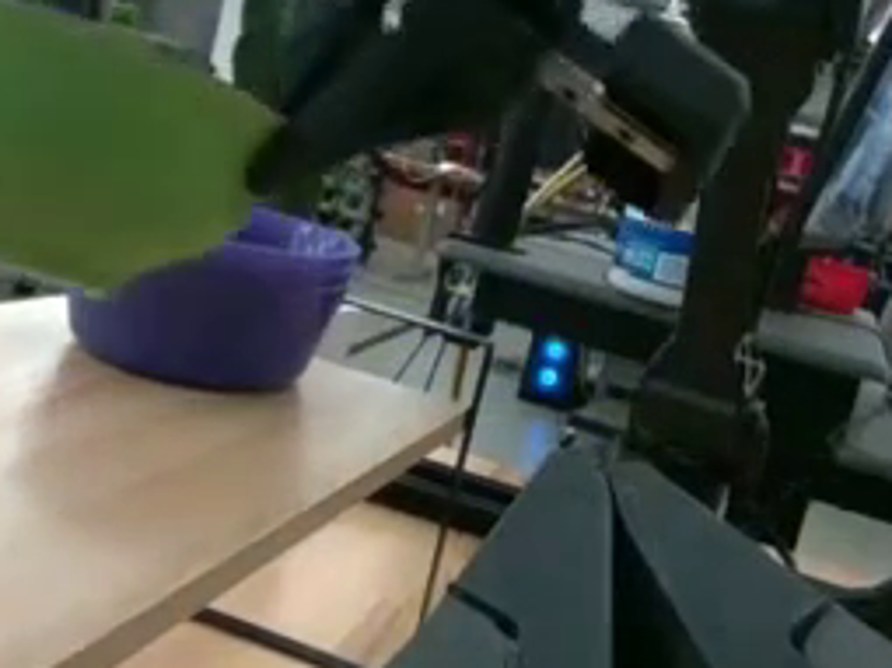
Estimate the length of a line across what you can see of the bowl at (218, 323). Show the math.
Real span ≈ 10.4 cm
Edge pixels: (121, 367), (359, 255)
Apparent span = sqrt((359 - 121)^2 + (367 - 255)^2) = 263 px
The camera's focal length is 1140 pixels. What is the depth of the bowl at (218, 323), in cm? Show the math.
Depth = focal length * real span / apparent span = 1140 * 10.4 / 263 = 45.1 cm
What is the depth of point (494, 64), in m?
0.307
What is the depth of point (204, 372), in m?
0.442
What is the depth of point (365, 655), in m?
0.559
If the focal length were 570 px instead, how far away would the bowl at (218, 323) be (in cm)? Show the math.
Depth = focal length * real span / apparent span = 570 * 10.4 / 263 = 22.5 cm
